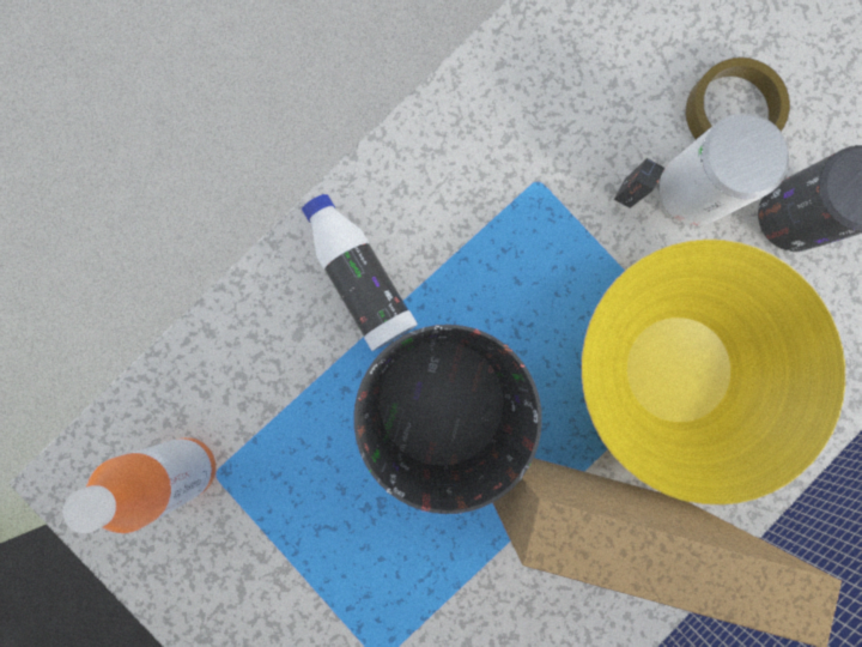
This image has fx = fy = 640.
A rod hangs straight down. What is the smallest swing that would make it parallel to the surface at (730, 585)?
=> Roughly 90 deg.
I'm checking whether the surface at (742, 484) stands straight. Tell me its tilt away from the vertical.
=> Roughly 38 deg.
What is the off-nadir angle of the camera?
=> Roughly 4 deg.
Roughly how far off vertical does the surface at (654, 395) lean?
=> Roughly 90 deg.
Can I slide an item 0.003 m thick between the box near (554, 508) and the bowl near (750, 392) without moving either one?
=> Yes.
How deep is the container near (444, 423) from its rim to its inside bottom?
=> Roughly 0.186 m.
